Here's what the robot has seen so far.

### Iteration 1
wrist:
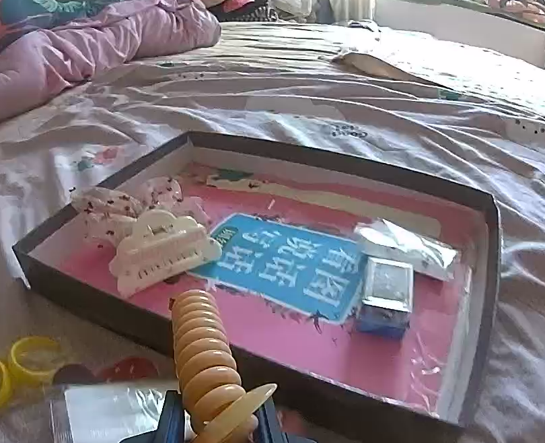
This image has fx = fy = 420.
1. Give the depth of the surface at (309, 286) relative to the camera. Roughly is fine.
It's about 27 centimeters away.
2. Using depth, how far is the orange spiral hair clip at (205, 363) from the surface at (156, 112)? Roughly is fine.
The distance is about 54 centimeters.
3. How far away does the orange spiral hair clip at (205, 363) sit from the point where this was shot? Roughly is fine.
It's roughly 11 centimeters from the lens.
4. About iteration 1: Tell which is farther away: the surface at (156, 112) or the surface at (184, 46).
The surface at (184, 46) is farther.
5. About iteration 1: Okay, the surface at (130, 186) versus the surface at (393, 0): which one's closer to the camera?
The surface at (130, 186), it seems.

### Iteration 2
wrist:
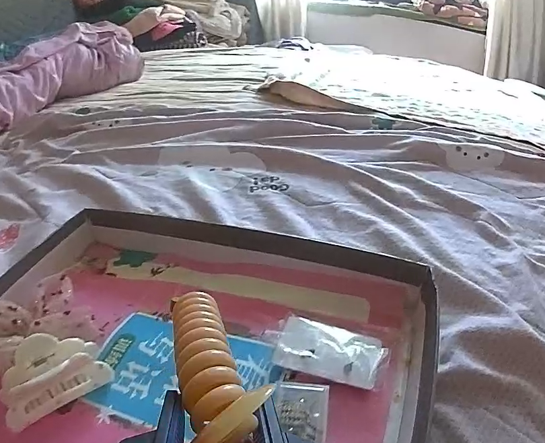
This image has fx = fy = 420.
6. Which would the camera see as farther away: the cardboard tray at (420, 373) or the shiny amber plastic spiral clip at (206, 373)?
The cardboard tray is further away.
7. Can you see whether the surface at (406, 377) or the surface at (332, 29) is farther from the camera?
The surface at (332, 29) is deeper.
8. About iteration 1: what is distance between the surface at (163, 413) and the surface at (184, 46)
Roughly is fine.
Around 127 centimeters.
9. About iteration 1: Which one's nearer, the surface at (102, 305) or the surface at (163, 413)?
The surface at (163, 413).
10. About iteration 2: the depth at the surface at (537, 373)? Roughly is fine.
22 centimeters from the camera.
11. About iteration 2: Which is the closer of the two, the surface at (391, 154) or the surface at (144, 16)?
Pretty sure it's the surface at (391, 154).
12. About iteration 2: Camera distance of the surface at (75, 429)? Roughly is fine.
About 20 centimeters.
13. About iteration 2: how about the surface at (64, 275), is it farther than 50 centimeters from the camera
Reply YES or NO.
NO.
